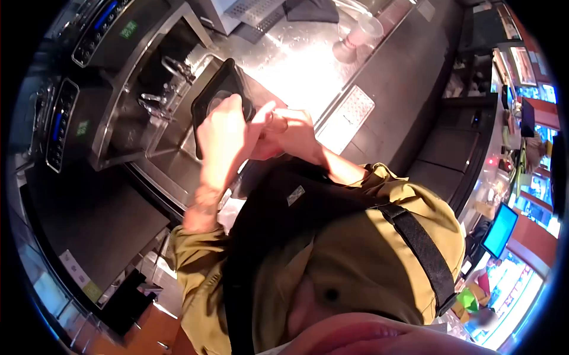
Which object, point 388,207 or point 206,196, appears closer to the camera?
point 388,207

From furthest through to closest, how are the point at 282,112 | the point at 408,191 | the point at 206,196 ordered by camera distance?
the point at 282,112, the point at 206,196, the point at 408,191

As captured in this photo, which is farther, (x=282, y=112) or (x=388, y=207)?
(x=282, y=112)

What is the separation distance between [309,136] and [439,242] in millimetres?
253

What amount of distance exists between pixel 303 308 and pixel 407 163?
164.6 centimetres

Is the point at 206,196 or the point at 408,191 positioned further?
the point at 206,196

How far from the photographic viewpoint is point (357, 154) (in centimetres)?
134.9

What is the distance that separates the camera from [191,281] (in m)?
0.207

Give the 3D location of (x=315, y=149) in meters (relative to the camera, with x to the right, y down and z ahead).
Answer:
(0.049, -0.050, 0.312)

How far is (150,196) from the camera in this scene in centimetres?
55.3

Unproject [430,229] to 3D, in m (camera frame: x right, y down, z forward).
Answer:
(0.163, 0.058, 0.155)

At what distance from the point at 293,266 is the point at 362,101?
150.1 cm

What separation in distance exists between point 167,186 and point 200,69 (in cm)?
42.6

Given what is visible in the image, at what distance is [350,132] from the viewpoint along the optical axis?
4.412ft

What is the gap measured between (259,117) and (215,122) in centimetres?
6.4

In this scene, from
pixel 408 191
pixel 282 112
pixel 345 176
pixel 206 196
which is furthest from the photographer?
pixel 345 176

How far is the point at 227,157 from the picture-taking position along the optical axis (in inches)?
9.28

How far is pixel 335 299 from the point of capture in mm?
132

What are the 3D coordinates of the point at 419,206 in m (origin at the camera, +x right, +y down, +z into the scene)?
(0.173, 0.036, 0.193)

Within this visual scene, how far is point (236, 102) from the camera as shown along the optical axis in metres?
0.235

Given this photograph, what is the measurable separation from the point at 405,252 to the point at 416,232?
0.026 meters

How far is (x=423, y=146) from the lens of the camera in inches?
52.22

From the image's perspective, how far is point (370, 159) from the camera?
1337 millimetres
